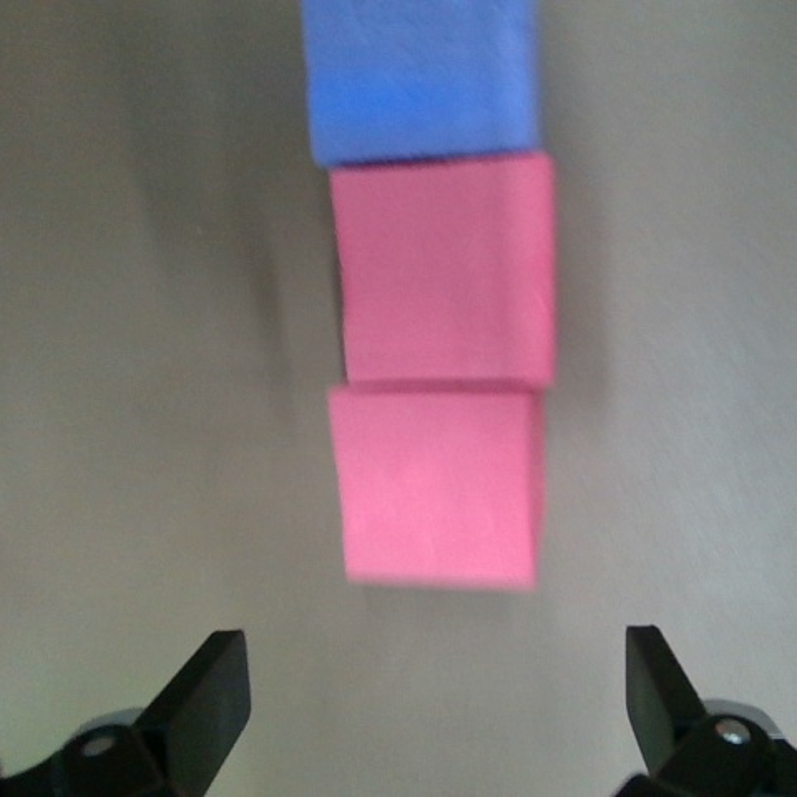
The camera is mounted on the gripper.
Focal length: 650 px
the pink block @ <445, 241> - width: 55 millimetres.
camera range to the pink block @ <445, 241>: 164 millimetres.
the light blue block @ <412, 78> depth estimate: 152 millimetres.
